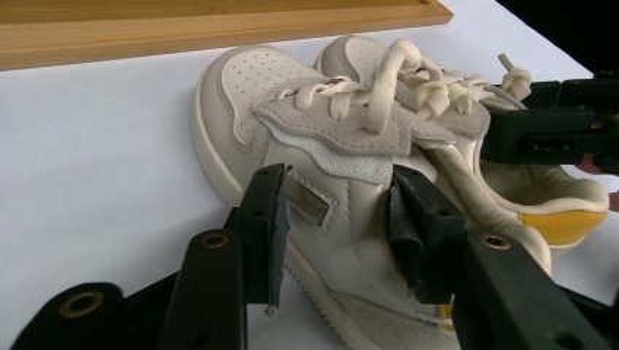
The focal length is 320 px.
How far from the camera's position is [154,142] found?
0.490 feet

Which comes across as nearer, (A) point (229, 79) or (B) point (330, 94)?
(B) point (330, 94)

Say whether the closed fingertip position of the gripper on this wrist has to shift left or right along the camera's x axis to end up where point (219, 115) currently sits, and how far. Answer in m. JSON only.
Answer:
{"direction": "left", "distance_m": 0.044}

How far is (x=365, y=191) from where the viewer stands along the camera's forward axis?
82mm

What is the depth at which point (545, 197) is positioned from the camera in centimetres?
12.8

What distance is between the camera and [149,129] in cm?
15.2

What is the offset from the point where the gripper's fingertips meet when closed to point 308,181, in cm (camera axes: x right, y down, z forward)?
(-1.0, -0.6, -2.3)

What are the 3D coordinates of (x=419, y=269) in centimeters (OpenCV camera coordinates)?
(2.6, 2.2, 7.4)

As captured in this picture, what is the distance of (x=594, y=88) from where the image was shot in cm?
15.8

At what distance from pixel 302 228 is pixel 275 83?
6.2 centimetres

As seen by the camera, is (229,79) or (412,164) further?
(229,79)

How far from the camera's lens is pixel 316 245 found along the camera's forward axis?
0.306 feet

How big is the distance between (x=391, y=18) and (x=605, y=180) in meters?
0.22

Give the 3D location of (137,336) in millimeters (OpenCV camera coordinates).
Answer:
(-33, 31, 61)

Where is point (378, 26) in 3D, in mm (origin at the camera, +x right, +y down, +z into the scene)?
(60, -129, 273)

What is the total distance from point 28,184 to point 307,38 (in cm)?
18.9

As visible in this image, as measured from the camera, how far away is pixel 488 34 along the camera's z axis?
35.6 cm

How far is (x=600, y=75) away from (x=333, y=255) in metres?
0.19

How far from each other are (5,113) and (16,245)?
63mm

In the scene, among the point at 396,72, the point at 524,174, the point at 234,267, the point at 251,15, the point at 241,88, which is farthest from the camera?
the point at 251,15

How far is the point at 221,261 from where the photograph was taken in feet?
0.20

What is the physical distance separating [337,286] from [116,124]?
12.7 centimetres

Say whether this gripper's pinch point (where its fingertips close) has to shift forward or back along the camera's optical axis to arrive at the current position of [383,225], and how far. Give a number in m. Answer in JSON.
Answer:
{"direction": "back", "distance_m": 0.030}

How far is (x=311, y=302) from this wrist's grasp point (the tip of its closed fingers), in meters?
0.05

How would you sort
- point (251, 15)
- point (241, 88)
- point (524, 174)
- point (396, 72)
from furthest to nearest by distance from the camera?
point (251, 15) > point (524, 174) > point (241, 88) > point (396, 72)

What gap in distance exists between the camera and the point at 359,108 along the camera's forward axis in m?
0.09

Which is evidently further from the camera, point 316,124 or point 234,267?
point 316,124
